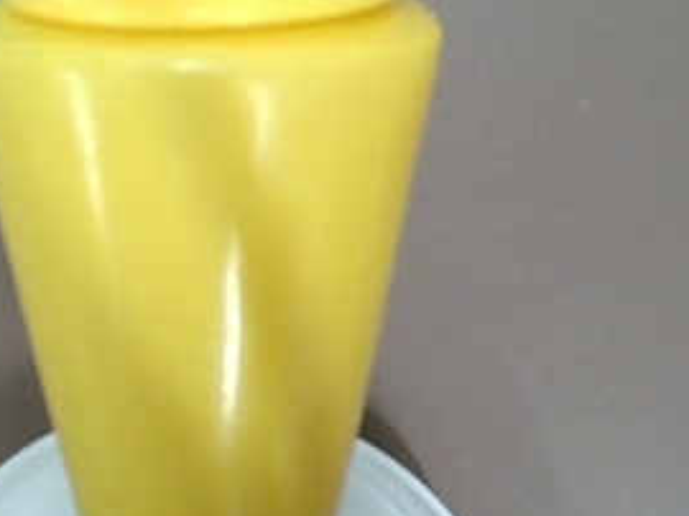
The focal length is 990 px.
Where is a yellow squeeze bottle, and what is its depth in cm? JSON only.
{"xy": [197, 85], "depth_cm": 6.8}
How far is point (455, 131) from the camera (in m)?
0.313
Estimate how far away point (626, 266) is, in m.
0.324
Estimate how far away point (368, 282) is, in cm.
8.2
